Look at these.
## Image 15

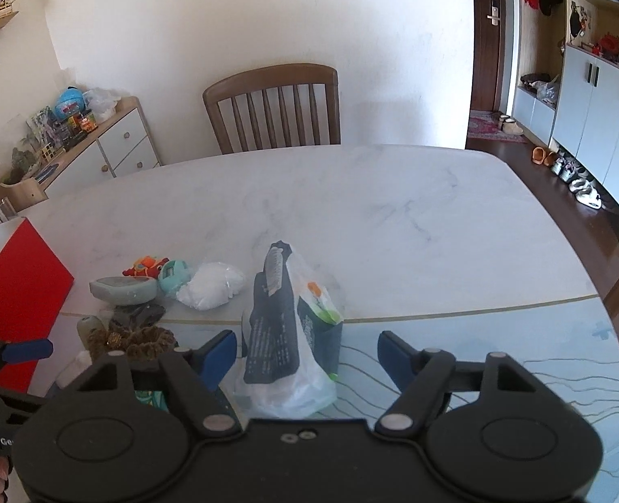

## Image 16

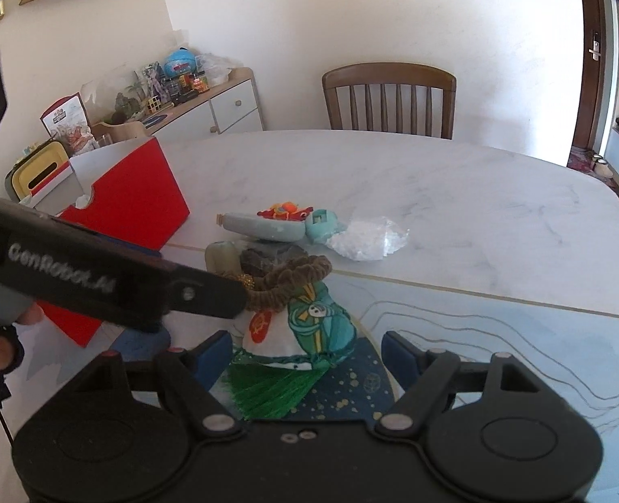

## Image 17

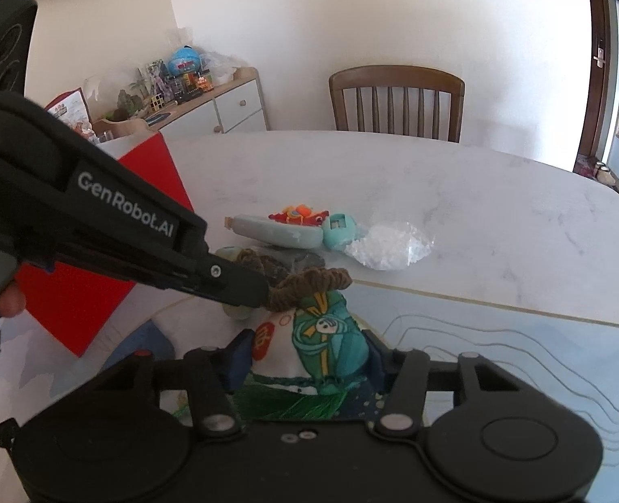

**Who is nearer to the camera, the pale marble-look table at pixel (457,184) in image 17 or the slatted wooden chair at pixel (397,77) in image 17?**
pale marble-look table

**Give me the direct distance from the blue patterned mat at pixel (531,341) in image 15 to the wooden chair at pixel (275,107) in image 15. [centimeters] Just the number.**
102.6

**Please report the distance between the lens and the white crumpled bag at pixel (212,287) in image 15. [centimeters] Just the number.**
24.0

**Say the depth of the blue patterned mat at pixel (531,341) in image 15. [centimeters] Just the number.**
18.3

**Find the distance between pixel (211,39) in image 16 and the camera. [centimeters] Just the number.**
99.7

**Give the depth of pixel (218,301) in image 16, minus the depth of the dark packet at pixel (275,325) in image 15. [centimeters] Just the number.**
-3.7

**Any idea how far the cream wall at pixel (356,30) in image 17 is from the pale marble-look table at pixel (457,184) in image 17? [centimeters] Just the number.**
87.4

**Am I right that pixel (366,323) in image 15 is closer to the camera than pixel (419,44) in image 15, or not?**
yes

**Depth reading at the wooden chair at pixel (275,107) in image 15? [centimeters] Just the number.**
97.7

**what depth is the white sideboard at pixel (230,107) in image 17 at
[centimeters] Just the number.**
95.5

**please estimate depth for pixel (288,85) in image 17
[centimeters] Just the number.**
107.0

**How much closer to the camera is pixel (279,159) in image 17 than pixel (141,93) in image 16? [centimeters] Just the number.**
43.9

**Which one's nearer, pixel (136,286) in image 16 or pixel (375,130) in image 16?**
pixel (136,286) in image 16

